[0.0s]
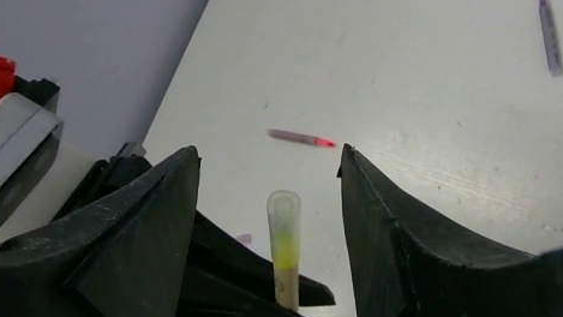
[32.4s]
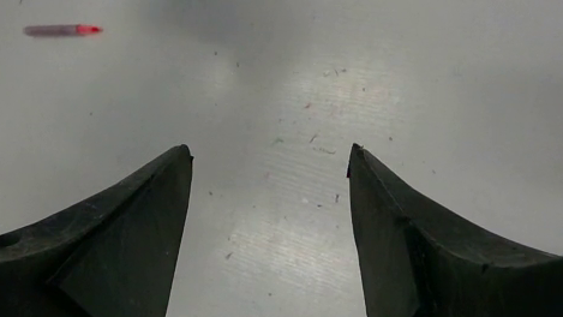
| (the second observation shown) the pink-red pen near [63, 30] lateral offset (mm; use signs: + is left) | 236 |
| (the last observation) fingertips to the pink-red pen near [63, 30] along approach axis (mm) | 299 |
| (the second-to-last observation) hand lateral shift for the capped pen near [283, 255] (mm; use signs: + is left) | -5 |
